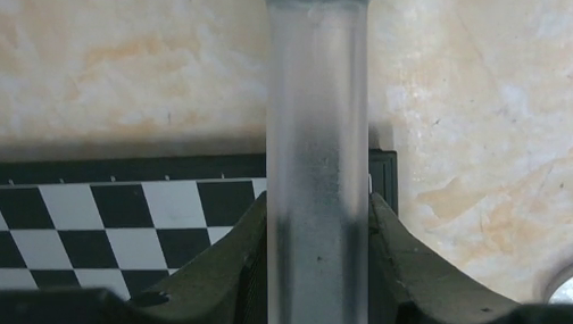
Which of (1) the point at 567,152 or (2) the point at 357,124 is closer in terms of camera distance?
(2) the point at 357,124

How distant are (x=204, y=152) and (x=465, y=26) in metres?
0.18

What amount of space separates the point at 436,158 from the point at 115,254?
8.88 inches

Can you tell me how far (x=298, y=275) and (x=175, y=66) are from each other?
0.21m

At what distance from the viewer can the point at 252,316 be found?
0.260 feet

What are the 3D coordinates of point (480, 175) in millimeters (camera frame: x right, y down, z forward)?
(121, 8, 299)

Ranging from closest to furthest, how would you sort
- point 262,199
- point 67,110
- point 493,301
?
1. point 493,301
2. point 262,199
3. point 67,110

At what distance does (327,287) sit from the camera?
0.12 meters

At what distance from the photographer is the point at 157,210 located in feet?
1.06

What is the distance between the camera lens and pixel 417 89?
0.910 feet

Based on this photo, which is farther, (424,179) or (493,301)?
(424,179)

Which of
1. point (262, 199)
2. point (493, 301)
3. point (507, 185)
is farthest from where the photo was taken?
point (507, 185)

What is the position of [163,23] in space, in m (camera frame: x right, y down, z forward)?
(-0.069, -0.079, 0.281)

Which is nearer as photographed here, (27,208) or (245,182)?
(245,182)

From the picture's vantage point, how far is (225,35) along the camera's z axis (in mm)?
279

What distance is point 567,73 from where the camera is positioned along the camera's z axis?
25.8cm

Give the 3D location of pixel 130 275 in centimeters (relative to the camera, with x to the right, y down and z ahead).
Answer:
(-10.9, 8.0, 35.8)

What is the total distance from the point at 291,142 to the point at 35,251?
309 millimetres

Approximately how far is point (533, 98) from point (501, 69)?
0.03m

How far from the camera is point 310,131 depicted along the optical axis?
0.12m

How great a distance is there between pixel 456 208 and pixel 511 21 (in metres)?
0.12

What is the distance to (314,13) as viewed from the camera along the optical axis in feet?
0.36

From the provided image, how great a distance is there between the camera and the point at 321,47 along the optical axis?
11.1 cm
